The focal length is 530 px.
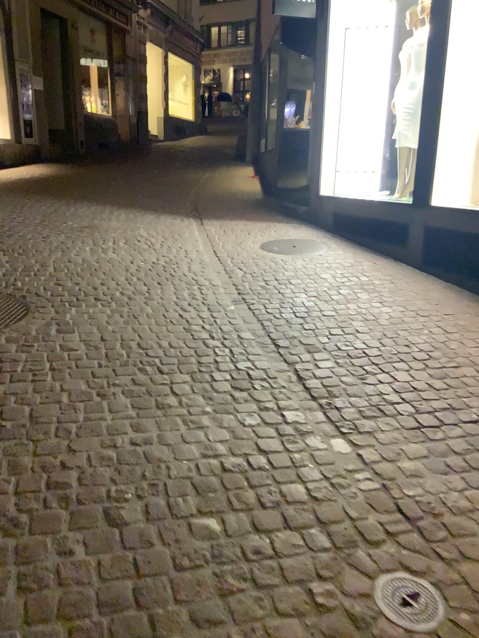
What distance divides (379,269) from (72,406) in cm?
321

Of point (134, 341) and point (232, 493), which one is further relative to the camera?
point (134, 341)

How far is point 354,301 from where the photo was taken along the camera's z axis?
3920 millimetres

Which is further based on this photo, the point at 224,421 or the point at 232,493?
the point at 224,421

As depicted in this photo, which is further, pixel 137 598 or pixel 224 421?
pixel 224 421

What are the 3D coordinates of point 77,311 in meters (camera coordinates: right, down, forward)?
(-1.01, 0.00, 3.33)

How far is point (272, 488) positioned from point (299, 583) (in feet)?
1.37

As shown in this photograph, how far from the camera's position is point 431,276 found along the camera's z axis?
15.0 feet

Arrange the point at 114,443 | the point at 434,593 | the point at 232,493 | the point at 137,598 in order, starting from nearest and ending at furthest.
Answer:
the point at 137,598 → the point at 434,593 → the point at 232,493 → the point at 114,443

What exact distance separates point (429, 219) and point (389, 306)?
53.2 inches

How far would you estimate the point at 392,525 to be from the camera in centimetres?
182

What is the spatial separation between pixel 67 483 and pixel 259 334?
1.70m

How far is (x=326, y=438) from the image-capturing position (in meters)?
2.29

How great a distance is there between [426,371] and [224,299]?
5.05ft

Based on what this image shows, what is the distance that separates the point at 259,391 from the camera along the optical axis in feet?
8.67

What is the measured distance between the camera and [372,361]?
119 inches

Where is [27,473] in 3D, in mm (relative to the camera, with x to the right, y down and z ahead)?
(-744, 570, 1873)

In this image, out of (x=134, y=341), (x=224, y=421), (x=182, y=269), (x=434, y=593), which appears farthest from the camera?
(x=182, y=269)

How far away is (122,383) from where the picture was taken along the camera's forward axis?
2553 millimetres

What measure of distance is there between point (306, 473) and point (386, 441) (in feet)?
1.49

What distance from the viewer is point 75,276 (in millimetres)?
3965

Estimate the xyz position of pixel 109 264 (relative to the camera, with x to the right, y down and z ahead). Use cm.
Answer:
(-106, -39, 435)

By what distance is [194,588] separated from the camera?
4.92 feet
